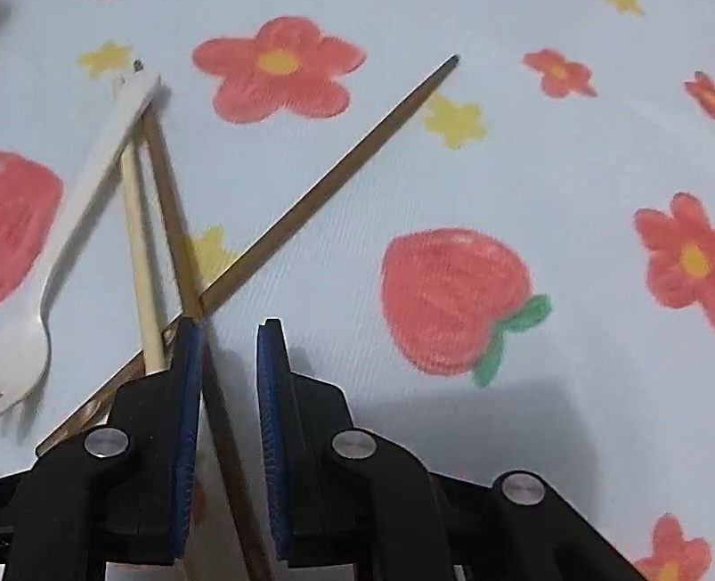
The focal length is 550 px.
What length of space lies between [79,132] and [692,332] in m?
0.233

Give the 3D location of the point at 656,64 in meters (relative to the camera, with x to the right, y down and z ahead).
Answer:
(0.158, -0.102, 0.232)

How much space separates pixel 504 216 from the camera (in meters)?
0.178

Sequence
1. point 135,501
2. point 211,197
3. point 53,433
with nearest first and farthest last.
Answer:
point 135,501
point 53,433
point 211,197

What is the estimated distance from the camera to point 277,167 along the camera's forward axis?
179 mm

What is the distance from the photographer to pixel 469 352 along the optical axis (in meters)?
0.155

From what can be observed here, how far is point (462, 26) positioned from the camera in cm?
22.7

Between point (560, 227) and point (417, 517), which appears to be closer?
point (417, 517)

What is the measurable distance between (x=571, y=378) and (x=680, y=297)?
57mm

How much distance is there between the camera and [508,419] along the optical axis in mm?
146

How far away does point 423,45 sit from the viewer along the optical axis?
0.218 m

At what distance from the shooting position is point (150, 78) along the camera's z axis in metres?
0.189

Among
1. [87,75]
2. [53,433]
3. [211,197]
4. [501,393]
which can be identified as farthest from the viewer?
[87,75]

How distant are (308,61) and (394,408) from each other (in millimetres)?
141

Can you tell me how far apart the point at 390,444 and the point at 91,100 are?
0.179 metres

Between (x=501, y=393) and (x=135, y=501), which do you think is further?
(x=501, y=393)

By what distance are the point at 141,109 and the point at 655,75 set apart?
238mm

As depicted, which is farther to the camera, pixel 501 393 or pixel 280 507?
pixel 501 393

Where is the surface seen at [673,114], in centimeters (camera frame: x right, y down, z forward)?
(15.1, -7.1, 21.4)

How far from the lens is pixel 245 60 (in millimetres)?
205

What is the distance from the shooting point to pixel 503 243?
0.173 m

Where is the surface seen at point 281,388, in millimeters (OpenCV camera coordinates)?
(-13, 18, 99)

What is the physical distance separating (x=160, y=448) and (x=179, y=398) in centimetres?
1.3
